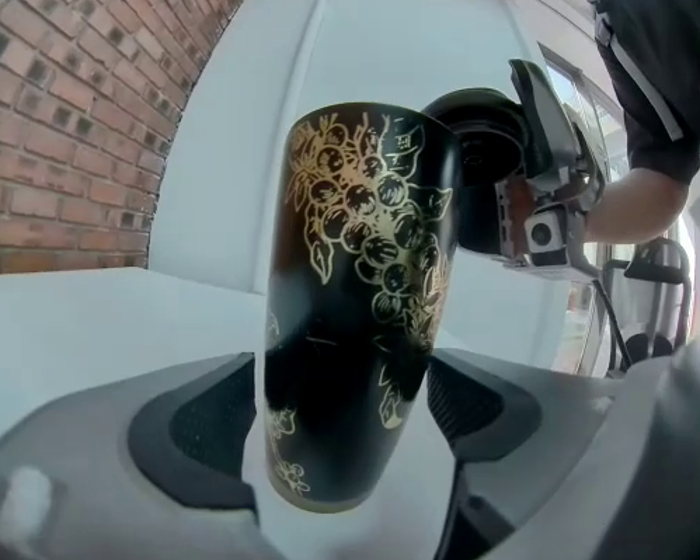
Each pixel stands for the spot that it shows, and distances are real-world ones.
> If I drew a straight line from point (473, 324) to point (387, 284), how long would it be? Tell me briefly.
About 23.8 inches.
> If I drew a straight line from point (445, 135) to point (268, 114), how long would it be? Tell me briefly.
About 24.5 inches.
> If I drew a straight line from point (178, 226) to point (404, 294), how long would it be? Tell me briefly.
About 26.7 inches.
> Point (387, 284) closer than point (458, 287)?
Yep.
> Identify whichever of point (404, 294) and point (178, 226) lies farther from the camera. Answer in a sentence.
I think point (178, 226).
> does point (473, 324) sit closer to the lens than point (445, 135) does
Nope.
